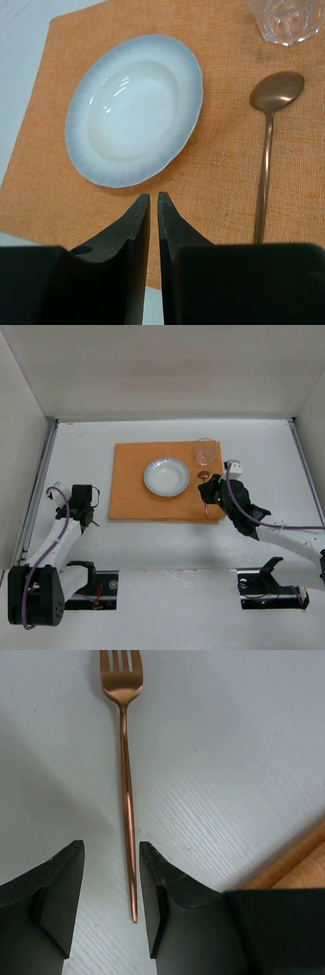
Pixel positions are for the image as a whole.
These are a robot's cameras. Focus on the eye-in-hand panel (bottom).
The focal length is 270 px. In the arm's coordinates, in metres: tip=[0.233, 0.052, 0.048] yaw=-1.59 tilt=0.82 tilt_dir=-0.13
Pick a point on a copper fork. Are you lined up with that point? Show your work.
Copper fork: at (124, 758)
Going straight down, the gripper lands at: (111, 833)
Gap right in the image ≈ 0.010 m
Gap up in the image ≈ 0.053 m
Image right, in the arm's axes = (cos(yaw), sin(yaw)) = (cos(-1.59), sin(-1.59)) = (-0.019, -1.000)
Image up, in the arm's axes = (-sin(yaw), cos(yaw)) = (1.000, -0.019)
Move = gap right · image right + gap up · image up = 0.010 · (-0.019, -1.000) + 0.053 · (1.000, -0.019) = (0.053, -0.011) m
Goal = tip + move = (0.233, 0.052) + (0.053, -0.011) = (0.286, 0.041) m
Length of the move = √(0.053² + (-0.011)²) = 0.054 m
Lined up (within 0.02 m)? 0.054 ≥ 0.02, so no
